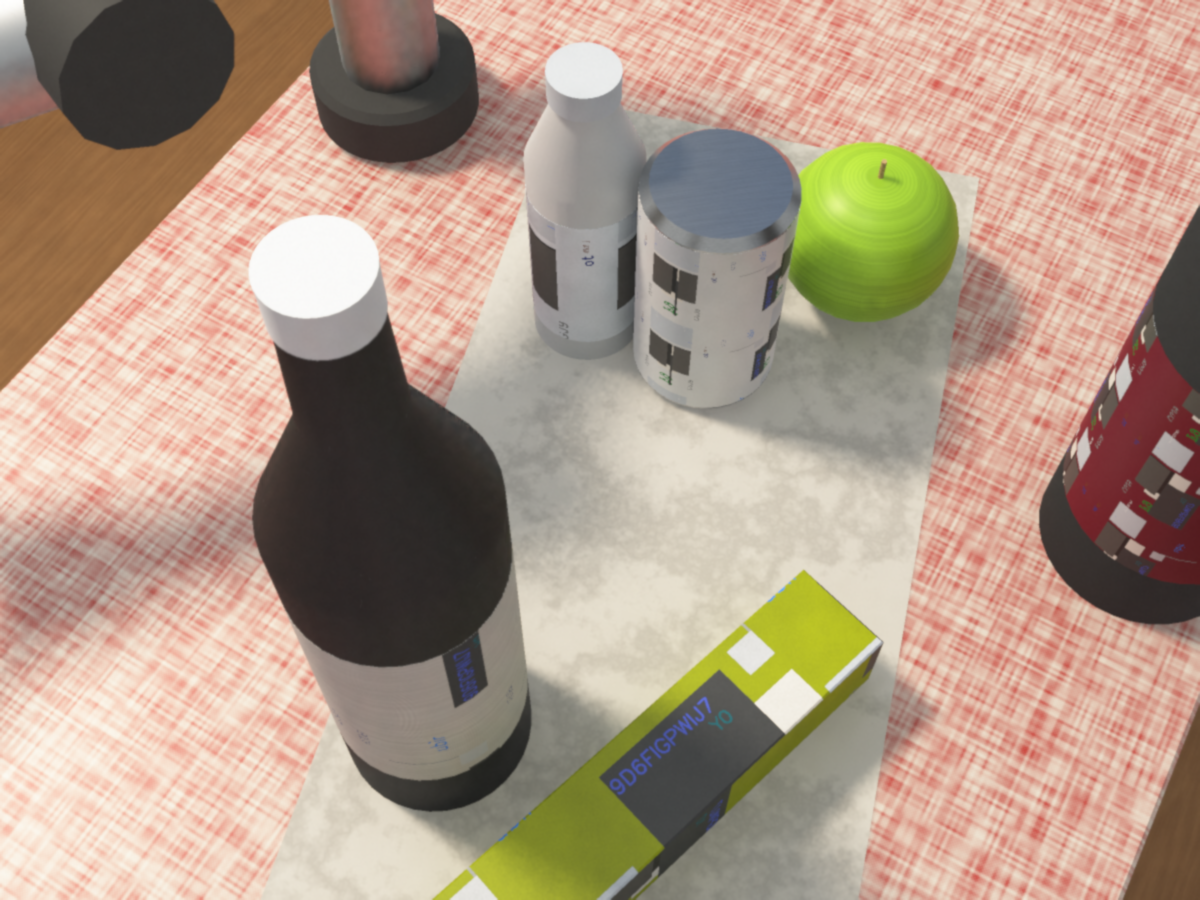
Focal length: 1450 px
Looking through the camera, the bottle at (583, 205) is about 59.0 cm away.
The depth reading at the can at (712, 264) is 57.5 cm.
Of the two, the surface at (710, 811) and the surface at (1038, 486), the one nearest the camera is the surface at (710, 811).
